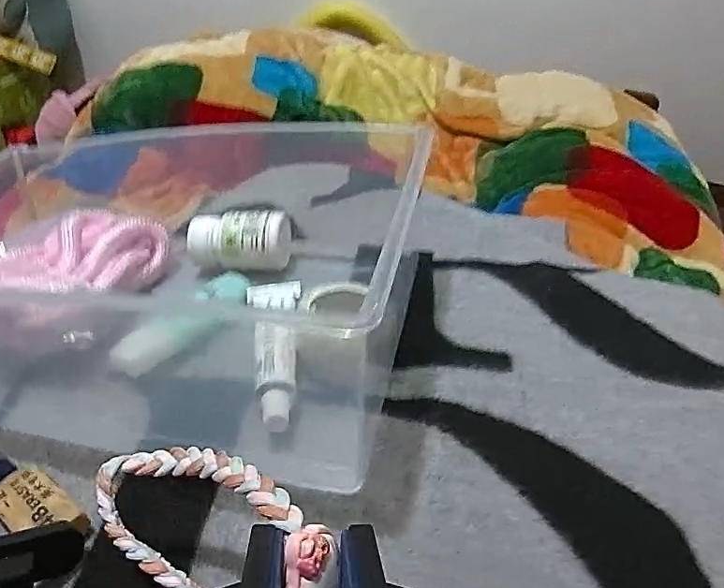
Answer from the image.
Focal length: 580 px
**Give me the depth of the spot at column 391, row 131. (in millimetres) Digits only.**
269

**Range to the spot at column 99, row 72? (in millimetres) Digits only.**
1763

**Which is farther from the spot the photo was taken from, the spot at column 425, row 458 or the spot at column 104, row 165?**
spot at column 104, row 165

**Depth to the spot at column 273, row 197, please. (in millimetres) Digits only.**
301

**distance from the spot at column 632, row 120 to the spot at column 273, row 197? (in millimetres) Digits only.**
636

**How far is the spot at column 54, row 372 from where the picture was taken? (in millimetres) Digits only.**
179

